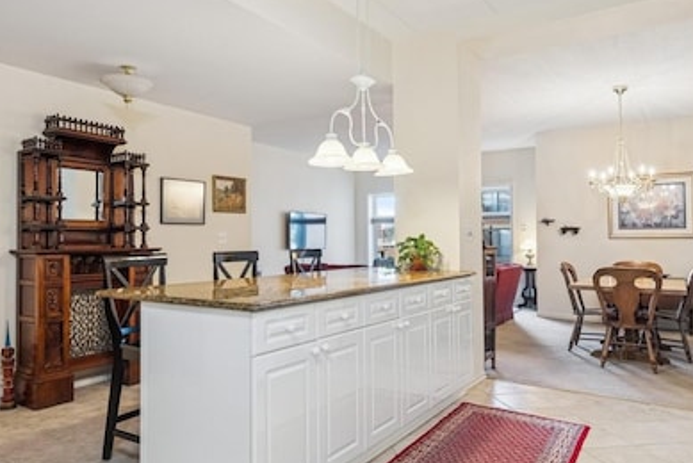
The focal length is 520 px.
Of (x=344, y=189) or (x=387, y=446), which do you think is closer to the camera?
(x=387, y=446)

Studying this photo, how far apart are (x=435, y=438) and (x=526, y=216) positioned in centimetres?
680

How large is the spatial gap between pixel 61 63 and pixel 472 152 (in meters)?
3.27

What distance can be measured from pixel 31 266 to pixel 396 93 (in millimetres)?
3179

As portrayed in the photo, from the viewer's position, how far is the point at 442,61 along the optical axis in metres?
4.32

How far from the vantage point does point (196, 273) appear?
539 cm

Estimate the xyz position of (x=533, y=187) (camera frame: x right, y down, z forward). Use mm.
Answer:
(3117, -715, 9086)

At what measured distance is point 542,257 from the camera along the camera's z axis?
8.18 m

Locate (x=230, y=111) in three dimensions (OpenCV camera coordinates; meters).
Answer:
(-1.19, -1.21, 5.31)

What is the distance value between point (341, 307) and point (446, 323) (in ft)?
4.53

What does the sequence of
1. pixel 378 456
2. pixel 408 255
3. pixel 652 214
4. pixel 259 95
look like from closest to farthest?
pixel 378 456 → pixel 408 255 → pixel 259 95 → pixel 652 214

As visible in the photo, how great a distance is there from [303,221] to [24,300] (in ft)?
17.4

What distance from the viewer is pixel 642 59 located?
5.08m

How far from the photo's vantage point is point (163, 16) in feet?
10.1

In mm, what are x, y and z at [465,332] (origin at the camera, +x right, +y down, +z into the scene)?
(883, 760, 3960)

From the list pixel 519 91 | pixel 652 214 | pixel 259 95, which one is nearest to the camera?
pixel 259 95

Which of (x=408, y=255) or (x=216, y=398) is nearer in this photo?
(x=216, y=398)

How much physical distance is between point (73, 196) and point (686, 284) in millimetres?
5815

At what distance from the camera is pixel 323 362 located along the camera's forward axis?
7.40ft

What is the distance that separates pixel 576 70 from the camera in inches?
211

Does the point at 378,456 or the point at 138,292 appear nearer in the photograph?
the point at 138,292

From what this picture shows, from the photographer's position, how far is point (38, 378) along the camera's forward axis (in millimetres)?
3542

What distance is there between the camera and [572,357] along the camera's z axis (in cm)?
531
